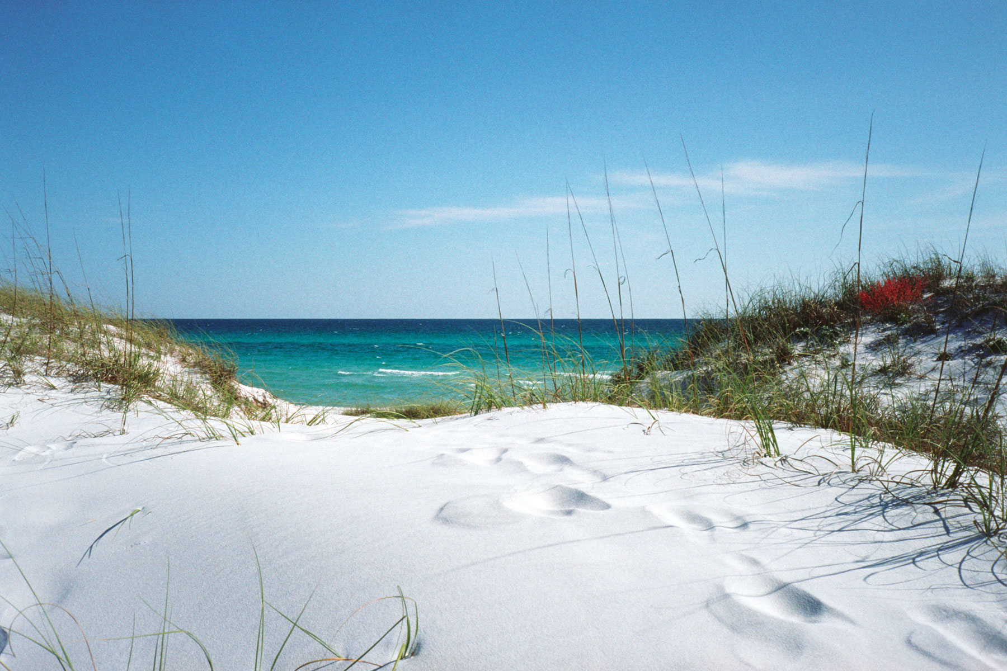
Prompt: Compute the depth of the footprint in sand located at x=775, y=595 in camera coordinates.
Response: ~146 cm

